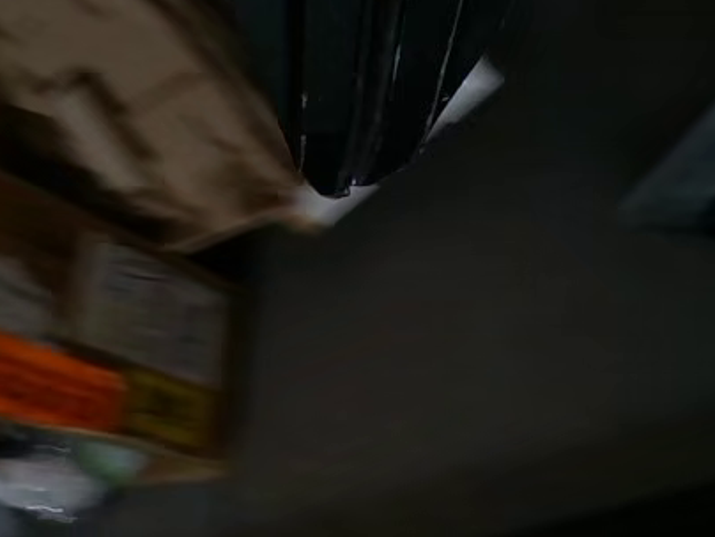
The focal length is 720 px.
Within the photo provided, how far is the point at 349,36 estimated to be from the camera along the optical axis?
75mm

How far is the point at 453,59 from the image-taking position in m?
0.08

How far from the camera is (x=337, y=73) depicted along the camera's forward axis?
3.12 inches

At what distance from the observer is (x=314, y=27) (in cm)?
7.4

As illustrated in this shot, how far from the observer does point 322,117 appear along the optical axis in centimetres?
8.6

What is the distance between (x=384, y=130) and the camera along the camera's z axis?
90 millimetres
